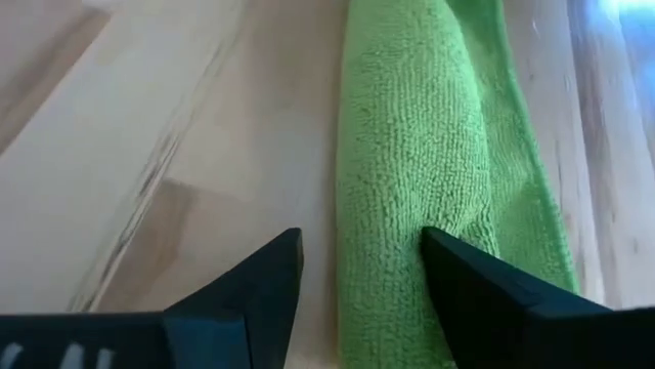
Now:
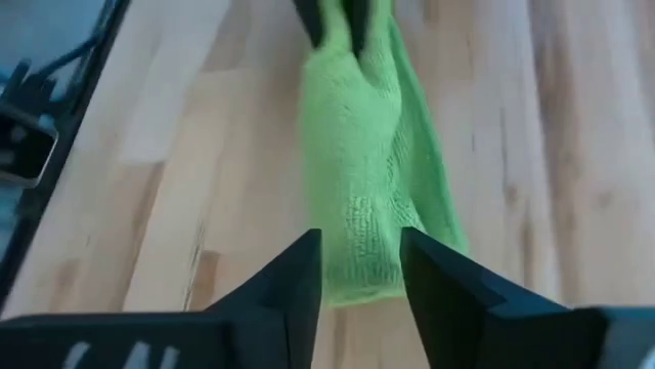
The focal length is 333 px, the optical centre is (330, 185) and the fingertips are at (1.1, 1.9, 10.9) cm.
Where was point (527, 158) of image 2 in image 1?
[578, 192]
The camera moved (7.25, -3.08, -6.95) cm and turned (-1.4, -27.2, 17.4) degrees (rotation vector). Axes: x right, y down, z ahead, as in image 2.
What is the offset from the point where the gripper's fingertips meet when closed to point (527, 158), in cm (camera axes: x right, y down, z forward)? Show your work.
Same point in image 1: (578, 192)
Lens distortion: small
Corrected for the turn = (578, 192) rotated by (1.4, 27.2, -17.4) degrees = (984, 14)
Disparity in x = 984 - 527 = 457 px
Pixels from centre = 984 - 330 = 654 px
Depth = (focal length * move right - pixels from centre * move ahead) / disparity = (333 * 7.25 - 654 * (-6.95)) / 457 = (2414.25 - (-4545.3)) / 457 = 6959.55 / 457 = 15.2 cm
Right of the camera = (x - centre x) * depth / focal length = (527 - 330) * 15.2 / 333 = 9.0 cm
Down from the camera = (y - centre y) * depth / focal length = (158 - 185) * 15.2 / 333 = -1.2 cm
From the fingertips = (right, down, depth) - fingertips = (9.0, -1.2, 15.2) - (1.1, 1.9, 10.9) = (7.9, -3.1, 4.3) cm
Is that point where the fingertips would close? no
